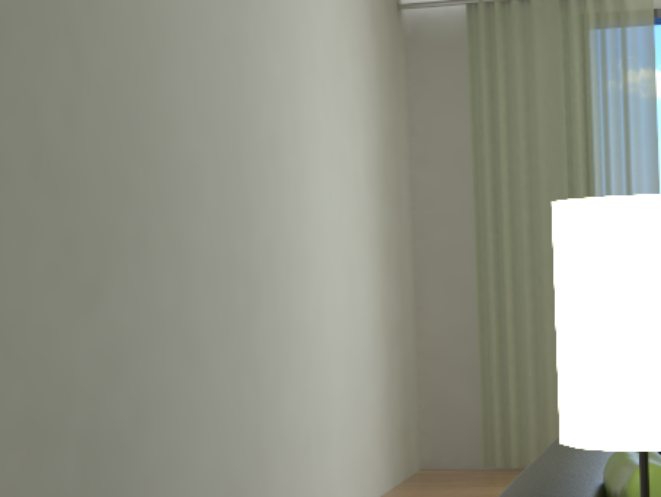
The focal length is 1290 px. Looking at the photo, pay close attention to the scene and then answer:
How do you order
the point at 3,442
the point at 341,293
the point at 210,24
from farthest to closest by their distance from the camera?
the point at 341,293
the point at 210,24
the point at 3,442

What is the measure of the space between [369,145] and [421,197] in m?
0.83

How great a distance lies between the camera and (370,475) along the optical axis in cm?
630

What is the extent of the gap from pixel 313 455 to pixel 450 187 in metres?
2.19

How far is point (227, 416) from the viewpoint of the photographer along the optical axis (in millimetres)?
4682

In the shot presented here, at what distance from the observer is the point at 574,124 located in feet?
22.4

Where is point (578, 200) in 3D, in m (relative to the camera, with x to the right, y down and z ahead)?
(0.39, -0.08, 2.00)

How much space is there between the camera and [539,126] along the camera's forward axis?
22.6ft

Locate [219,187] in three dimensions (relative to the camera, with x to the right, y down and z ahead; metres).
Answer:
(-0.39, -0.22, 4.70)

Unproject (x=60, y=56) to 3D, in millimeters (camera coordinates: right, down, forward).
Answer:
(-738, -529, 3697)

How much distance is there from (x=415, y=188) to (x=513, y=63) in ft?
2.92

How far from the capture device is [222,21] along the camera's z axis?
15.7 feet

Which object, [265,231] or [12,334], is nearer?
[12,334]

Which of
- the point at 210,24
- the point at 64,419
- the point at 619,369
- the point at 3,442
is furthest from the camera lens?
the point at 210,24

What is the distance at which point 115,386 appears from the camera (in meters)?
3.91

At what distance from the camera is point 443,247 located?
7202 mm

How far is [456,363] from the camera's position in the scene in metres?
7.18

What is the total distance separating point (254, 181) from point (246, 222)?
0.18 m

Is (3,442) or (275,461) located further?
(275,461)

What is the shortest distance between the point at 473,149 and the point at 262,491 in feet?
8.98

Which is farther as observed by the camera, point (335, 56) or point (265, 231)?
point (335, 56)

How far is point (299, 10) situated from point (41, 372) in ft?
8.35

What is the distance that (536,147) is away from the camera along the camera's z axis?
6.89 m
